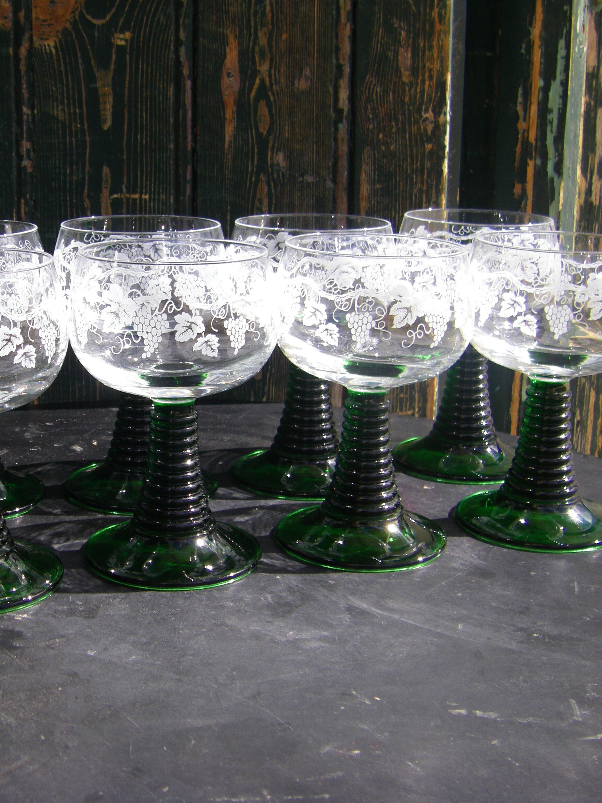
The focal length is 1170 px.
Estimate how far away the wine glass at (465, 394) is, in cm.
61.8
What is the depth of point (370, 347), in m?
0.471
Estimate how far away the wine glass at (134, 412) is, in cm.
57.8
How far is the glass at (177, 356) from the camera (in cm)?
49.5
